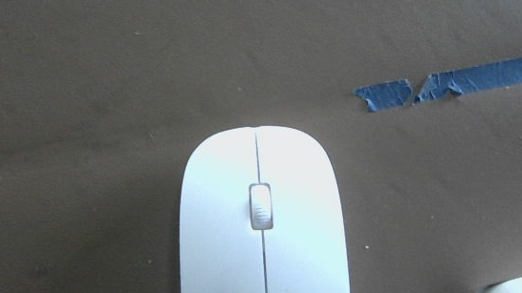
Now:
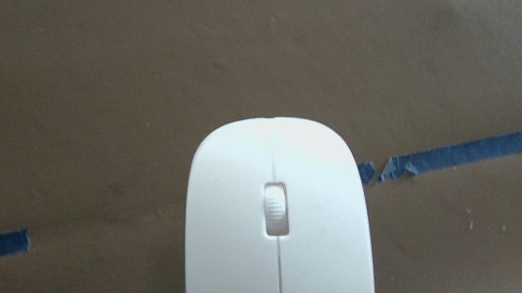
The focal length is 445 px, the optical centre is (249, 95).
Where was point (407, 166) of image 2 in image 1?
[450, 85]
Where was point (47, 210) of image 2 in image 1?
[17, 131]
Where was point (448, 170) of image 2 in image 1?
[500, 91]
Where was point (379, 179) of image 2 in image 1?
[416, 100]
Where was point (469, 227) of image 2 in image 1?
out of view
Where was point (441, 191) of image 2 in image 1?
[491, 116]
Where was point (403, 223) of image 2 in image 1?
[445, 154]
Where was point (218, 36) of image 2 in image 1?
out of view
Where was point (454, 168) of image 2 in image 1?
[507, 88]
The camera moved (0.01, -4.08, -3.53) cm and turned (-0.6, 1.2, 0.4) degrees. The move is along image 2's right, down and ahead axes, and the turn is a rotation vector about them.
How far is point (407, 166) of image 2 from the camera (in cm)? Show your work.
Match in image 1: (450, 85)
Lens distortion: small
Corrected for the turn = (450, 85) rotated by (0.6, -1.2, -0.4) degrees = (439, 79)
Disparity in y = 79 - 166 = -87 px
Pixels from centre = 79 - 95 = -16 px
Depth = (focal length * move down - pixels from centre * move ahead) / disparity = (445 * (-4.08) - (-16) * (-3.53)) / (-87) = (-1815.6 - 56.48) / (-87) = -1872.08 / (-87) = 21.5 cm
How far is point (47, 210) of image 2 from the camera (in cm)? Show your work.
Match in image 1: (17, 131)
Lens distortion: small
Corrected for the turn = (17, 131) rotated by (0.6, -1.2, -0.4) degrees = (5, 128)
Disparity in y = 128 - 210 = -82 px
Pixels from centre = 128 - 95 = 33 px
Depth = (focal length * move down - pixels from centre * move ahead) / disparity = (445 * (-4.08) - 33 * (-3.53)) / (-82) = (-1815.6 - (-116.49)) / (-82) = -1699.11 / (-82) = 20.7 cm
